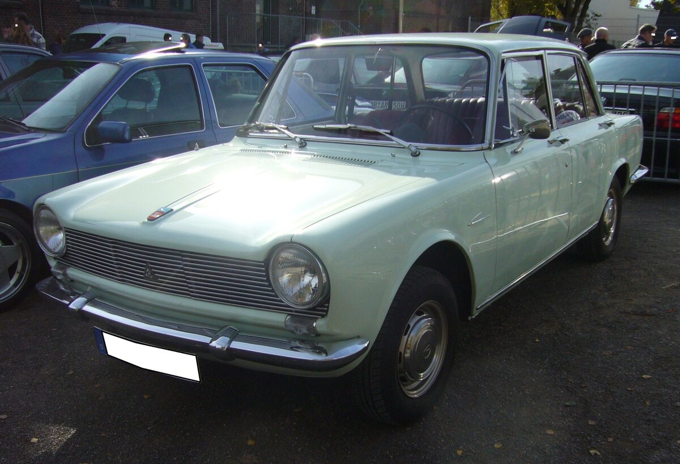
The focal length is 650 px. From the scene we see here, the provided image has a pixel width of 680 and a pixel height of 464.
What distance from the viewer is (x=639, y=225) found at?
256 inches

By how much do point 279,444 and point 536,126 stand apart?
86.1 inches

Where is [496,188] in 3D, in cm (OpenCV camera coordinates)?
(80, -22, 333)

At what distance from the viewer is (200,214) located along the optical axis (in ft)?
9.25

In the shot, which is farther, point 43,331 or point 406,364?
point 43,331

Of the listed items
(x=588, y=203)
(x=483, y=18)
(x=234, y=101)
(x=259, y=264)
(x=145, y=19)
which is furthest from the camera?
(x=483, y=18)

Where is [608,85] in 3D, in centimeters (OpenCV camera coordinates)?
(326, -178, 793)

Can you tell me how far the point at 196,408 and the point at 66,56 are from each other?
3.60 meters

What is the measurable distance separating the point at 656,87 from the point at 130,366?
22.8 feet

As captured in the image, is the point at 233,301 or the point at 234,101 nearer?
the point at 233,301

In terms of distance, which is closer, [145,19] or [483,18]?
[145,19]

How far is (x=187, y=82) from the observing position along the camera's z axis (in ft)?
17.4

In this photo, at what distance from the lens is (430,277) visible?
114 inches

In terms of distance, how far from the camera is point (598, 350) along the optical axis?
3814mm

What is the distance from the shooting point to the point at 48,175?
4359 millimetres

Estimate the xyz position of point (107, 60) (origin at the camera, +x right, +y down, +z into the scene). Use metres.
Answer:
(-1.82, -1.34, 5.11)

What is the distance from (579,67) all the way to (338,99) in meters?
1.94

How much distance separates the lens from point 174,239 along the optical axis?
268cm

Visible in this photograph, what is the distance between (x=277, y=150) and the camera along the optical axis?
380cm

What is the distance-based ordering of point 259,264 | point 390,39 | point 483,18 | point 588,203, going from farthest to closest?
point 483,18 > point 588,203 > point 390,39 > point 259,264

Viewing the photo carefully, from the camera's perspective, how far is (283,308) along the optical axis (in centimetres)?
254

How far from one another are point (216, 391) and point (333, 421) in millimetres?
681

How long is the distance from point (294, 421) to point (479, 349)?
1284mm
